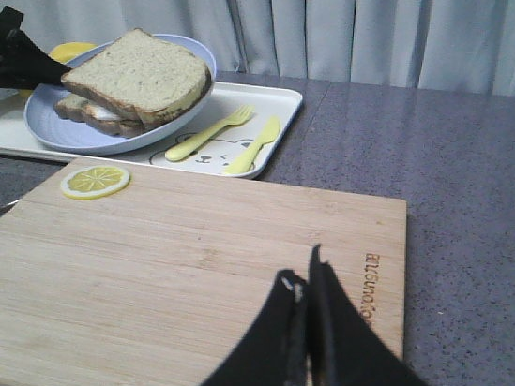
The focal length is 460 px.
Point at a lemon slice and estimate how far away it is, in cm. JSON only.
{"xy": [88, 183], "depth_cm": 42.4}
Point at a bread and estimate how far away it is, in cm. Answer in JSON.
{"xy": [146, 79], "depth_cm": 52.9}
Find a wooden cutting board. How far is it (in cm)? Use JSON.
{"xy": [132, 289], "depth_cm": 31.4}
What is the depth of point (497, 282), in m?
0.35
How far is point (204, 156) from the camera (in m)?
0.51
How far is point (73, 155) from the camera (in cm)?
48.1
